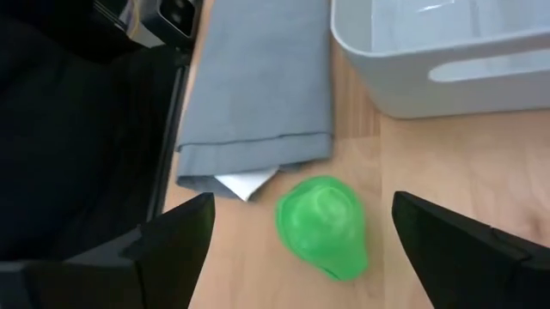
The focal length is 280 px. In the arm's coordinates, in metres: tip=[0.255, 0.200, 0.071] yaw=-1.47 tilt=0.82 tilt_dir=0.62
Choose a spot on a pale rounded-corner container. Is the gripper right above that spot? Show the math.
Pale rounded-corner container: at (449, 56)
Where the gripper would land: (332, 214)
Error right in the picture ~ 0.060 m
Error up in the picture ~ 0.053 m
Picture right, in the arm's axes = (cos(yaw), sin(yaw)) = (cos(-1.47), sin(-1.47)) = (0.101, -0.995)
Picture up, in the arm's axes = (-sin(yaw), cos(yaw)) = (0.995, 0.101)
Move = error right * picture right + error up * picture up = 0.060 * (0.101, -0.995) + 0.053 * (0.995, 0.101) = (0.059, -0.054) m
Goal = tip + move = (0.255, 0.200) + (0.059, -0.054) = (0.314, 0.146) m
Distance to move = sqrt(0.059**2 + (-0.054)**2) = 0.080 m
Lined up (within 0.02 m)? 0.080 >= 0.02, so no
